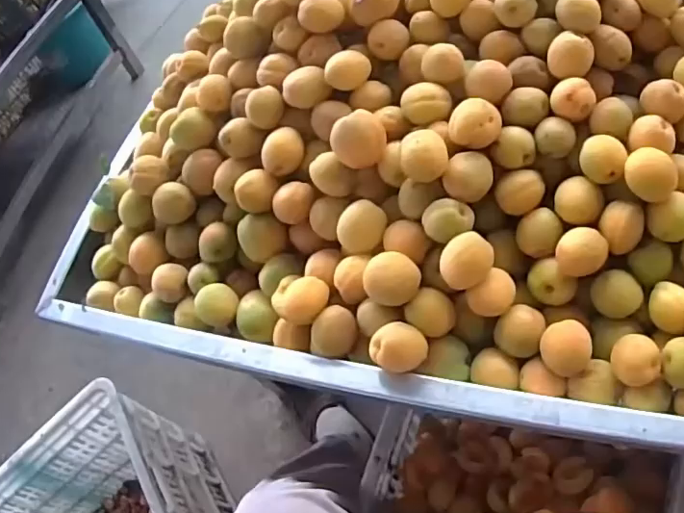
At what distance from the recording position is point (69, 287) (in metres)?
0.734

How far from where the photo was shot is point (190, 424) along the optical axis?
102.4cm

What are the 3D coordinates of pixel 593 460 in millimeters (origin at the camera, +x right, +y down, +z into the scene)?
(286, 237, 611)

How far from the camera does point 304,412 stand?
0.922m

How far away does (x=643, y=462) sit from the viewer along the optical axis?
596 mm

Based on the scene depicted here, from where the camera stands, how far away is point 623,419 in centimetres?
40.1

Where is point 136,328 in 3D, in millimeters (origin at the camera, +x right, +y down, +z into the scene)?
(-225, 70, 609)

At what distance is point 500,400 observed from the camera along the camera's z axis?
0.444 meters

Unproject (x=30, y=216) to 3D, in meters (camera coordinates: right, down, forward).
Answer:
(-0.862, -0.129, 1.450)

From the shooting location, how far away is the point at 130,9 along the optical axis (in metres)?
1.965

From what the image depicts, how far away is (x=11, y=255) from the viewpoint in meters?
1.374

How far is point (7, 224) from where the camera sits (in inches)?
55.58
